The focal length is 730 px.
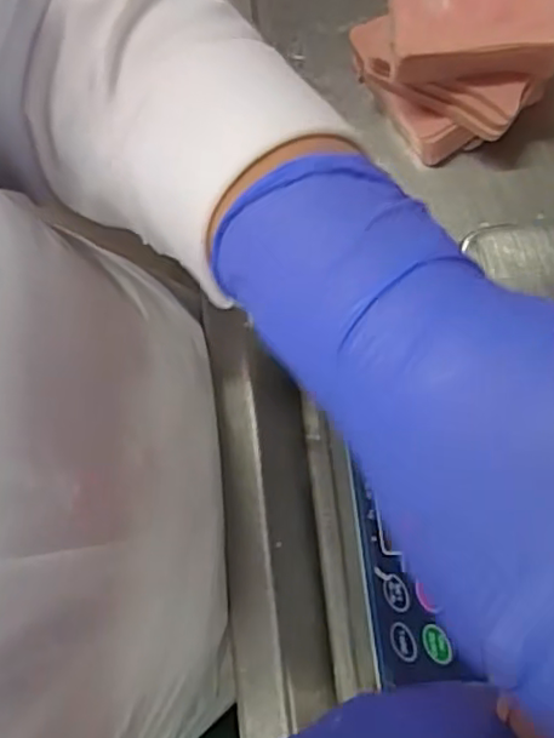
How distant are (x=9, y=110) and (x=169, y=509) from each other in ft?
0.550

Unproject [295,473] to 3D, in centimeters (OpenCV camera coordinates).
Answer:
(1.3, 5.9, 44.1)

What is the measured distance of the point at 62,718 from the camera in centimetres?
25.4

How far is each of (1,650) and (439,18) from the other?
0.356m

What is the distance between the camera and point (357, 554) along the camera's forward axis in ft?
1.254

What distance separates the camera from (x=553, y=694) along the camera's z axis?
0.449ft

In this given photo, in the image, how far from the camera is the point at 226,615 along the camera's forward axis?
1.368 ft

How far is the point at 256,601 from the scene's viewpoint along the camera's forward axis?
16.40 inches

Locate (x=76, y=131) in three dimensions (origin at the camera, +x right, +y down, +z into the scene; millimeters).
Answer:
(-64, -78, 237)

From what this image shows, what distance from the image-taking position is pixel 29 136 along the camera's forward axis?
0.249 metres

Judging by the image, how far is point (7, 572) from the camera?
21.6cm

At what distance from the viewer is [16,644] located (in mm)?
226

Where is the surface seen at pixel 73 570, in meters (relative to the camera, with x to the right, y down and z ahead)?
(-0.063, 0.062, 0.246)

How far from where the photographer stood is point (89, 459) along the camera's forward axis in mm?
256
